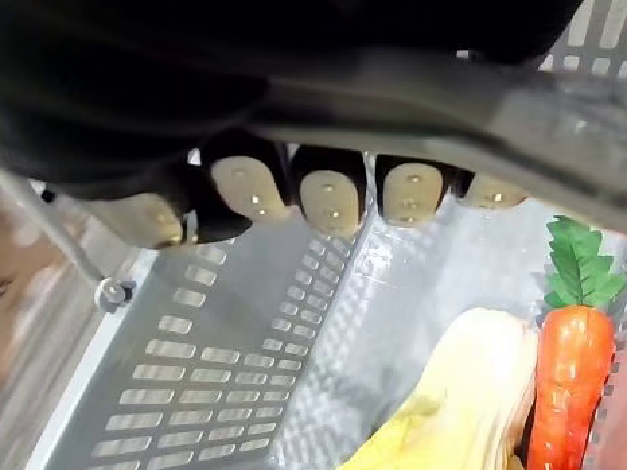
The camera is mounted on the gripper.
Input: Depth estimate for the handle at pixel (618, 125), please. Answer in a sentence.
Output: The handle at pixel (618, 125) sits about 57 mm away.
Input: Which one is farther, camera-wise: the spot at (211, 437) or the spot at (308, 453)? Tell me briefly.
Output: the spot at (308, 453)
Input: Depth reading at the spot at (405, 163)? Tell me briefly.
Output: 77 mm, roughly.
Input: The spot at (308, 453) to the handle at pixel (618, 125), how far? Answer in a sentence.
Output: That's roughly 341 mm.
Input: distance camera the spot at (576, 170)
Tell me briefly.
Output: Around 60 mm.
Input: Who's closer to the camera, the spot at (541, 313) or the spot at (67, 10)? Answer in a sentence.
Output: The spot at (67, 10) is closest.
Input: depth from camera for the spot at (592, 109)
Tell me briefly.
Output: 58 mm or so.
